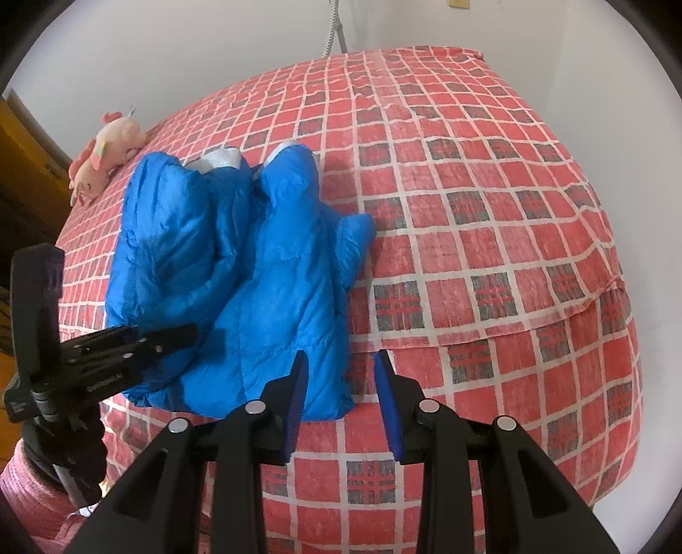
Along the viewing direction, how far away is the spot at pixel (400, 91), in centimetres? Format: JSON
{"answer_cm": 36.0}

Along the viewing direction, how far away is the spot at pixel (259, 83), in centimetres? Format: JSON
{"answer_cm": 49.3}

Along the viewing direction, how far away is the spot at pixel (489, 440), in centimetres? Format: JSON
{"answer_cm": 6.2}

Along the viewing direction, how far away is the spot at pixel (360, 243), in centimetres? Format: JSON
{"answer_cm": 22.2}

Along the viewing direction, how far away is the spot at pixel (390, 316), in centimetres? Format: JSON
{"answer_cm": 22.6}

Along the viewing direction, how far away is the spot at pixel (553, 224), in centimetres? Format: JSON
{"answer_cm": 22.3}

